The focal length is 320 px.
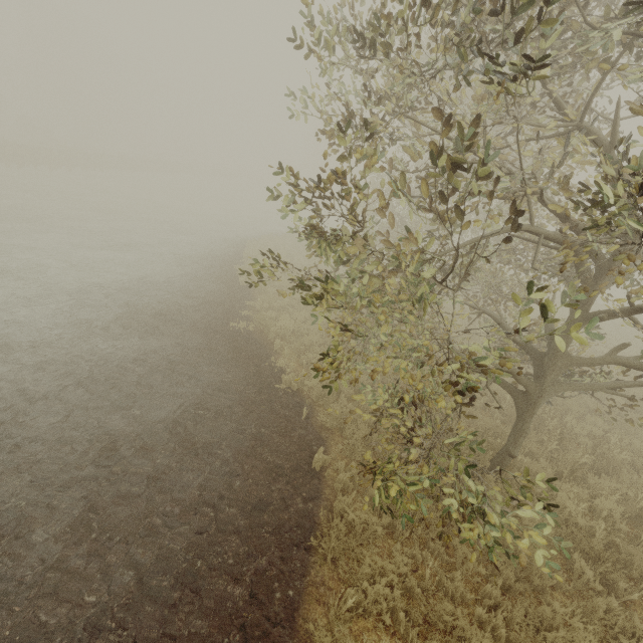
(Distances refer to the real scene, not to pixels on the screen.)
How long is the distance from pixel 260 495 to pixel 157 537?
4.91 ft

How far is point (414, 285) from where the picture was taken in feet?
10.6

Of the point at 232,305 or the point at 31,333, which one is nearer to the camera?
the point at 31,333

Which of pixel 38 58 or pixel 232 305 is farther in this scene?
pixel 38 58

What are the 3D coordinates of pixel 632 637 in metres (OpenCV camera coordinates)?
(4.20, 4.27, 4.35)

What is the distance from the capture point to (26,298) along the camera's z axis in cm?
896

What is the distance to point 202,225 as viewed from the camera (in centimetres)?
2153

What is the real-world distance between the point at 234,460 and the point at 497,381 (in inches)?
185

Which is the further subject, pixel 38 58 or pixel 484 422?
pixel 38 58

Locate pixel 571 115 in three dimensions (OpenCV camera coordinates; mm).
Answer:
(2311, -1912, 2977)

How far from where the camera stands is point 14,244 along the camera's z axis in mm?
12141

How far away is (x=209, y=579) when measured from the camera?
404 cm

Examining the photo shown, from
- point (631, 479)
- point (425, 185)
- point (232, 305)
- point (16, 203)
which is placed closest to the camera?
point (425, 185)

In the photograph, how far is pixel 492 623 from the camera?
13.1 ft

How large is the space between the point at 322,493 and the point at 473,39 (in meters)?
5.98

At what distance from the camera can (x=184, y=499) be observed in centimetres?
487

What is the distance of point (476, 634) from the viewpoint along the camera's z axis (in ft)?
13.0

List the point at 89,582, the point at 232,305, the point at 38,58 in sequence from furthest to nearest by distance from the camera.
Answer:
the point at 38,58 > the point at 232,305 > the point at 89,582

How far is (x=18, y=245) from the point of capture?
12141 millimetres

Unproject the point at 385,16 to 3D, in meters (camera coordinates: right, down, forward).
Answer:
(0.57, -2.70, 2.85)

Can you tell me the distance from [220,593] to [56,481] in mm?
2934
